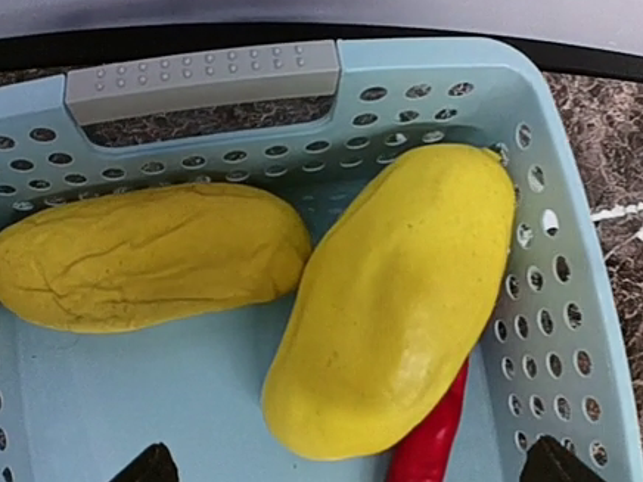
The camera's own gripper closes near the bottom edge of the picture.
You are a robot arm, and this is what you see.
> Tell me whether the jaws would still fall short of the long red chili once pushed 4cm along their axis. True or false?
true
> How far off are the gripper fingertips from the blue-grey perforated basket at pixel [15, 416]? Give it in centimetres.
Looks like 14.8cm.
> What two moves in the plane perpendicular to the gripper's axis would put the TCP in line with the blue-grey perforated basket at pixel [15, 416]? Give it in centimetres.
Go 13.0cm left and 5.3cm down.
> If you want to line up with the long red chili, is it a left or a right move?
I'm going with right.
